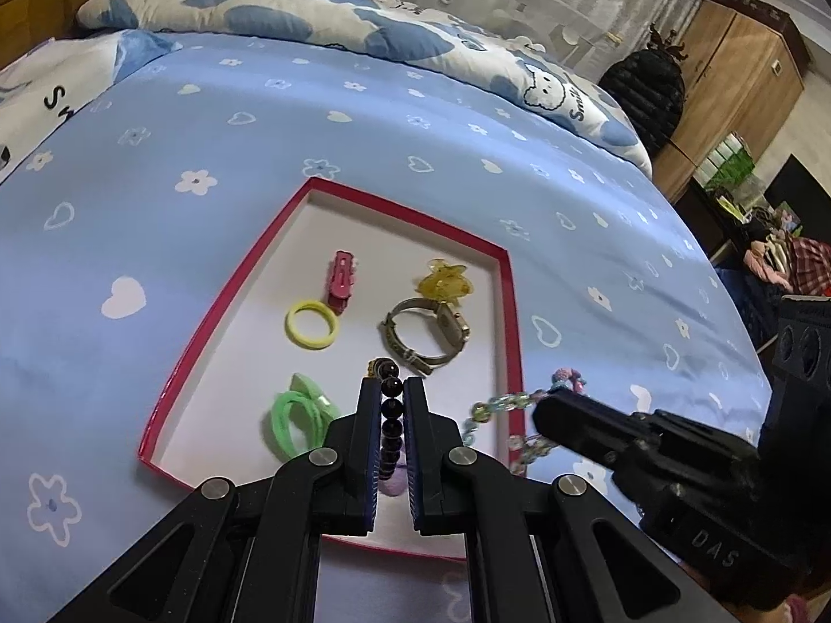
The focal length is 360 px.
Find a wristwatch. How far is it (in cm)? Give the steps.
Position in the image: (451, 323)
Edges: (398, 304), (452, 358)
Size in pixels = √((452 - 398)² + (358 - 304)²) = 76 px
Actual size ≈ 6.0 cm
Distance = focal length · actual size / size in pixels = 360 · 6.0 / 76 = 28.4 cm
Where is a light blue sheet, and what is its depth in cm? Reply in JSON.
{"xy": [133, 220], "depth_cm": 24.8}
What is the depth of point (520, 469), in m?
0.203
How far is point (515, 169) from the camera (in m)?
0.554
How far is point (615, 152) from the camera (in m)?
1.024
